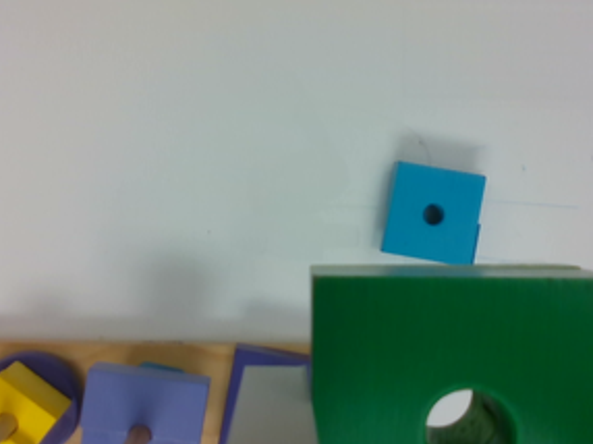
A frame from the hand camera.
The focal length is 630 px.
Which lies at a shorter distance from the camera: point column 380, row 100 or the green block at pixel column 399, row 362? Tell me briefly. Should be the green block at pixel column 399, row 362.
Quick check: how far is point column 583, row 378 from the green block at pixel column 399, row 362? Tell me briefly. Estimated: 1.2 in.
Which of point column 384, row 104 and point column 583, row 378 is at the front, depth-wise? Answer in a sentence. Point column 583, row 378 is nearer the lens.
